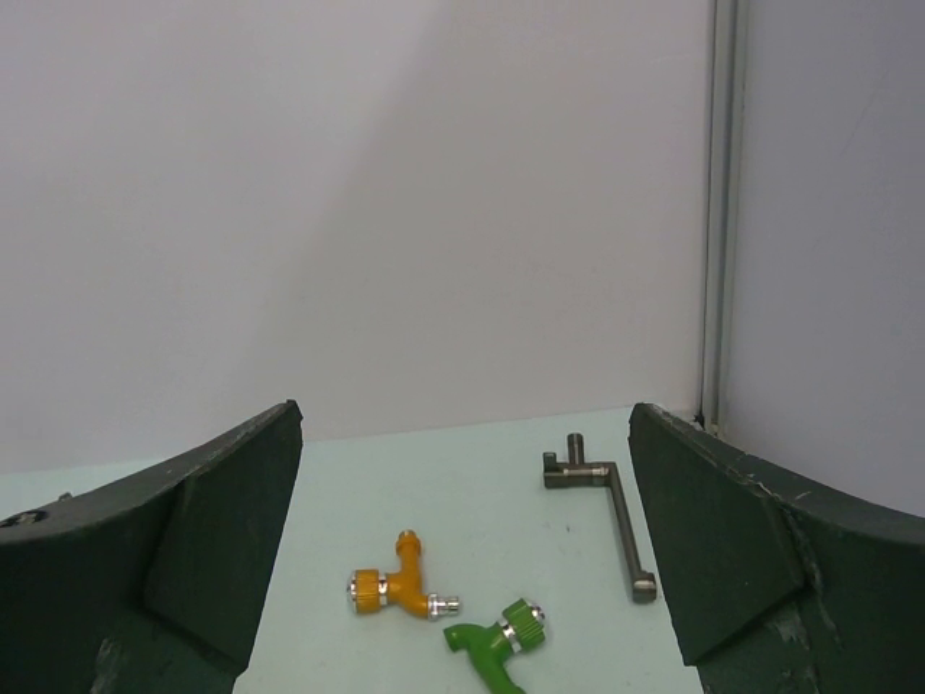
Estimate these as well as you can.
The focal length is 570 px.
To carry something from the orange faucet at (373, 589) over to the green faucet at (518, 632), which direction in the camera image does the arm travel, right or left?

Right.

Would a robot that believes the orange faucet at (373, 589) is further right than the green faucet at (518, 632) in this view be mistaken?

Yes.

